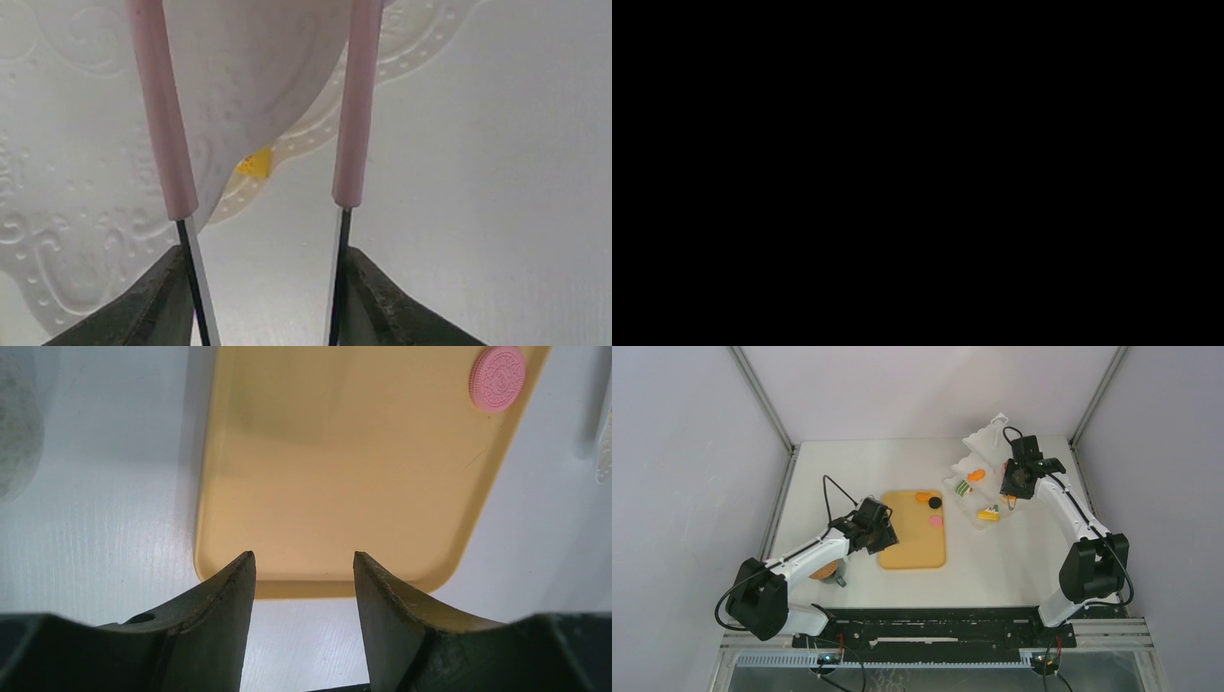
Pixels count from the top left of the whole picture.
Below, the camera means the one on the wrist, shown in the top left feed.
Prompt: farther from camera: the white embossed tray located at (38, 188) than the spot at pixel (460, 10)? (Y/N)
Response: N

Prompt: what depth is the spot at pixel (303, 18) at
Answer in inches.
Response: Estimated at 5.8 in.

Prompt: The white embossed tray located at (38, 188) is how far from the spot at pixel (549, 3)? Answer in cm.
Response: Straight line: 23.0 cm.

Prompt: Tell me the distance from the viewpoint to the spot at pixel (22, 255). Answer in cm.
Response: Around 17.0 cm.

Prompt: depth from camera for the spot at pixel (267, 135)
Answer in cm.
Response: 15.6 cm from the camera.

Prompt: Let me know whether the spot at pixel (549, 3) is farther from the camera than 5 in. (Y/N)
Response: Y

